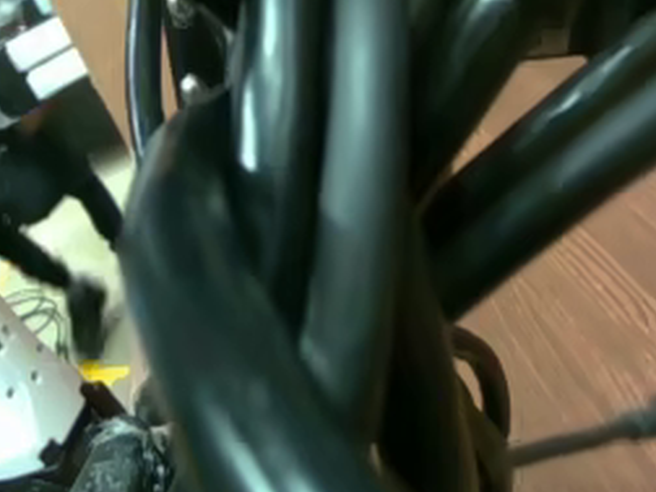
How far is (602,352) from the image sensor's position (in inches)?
23.90

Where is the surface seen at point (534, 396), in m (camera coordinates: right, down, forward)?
(0.135, 0.099, 0.599)

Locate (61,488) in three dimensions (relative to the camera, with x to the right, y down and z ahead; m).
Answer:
(-0.145, 0.131, 0.459)

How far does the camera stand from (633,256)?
2.206 ft

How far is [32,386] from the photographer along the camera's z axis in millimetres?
452

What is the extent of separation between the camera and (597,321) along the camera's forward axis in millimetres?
633

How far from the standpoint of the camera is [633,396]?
0.57 m

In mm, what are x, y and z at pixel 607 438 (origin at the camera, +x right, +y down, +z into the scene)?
(166, 114, 551)

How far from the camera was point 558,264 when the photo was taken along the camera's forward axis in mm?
700

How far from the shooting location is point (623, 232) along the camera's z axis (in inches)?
27.59

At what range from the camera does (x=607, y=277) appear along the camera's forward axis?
66.5 centimetres

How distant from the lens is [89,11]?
3.006 feet
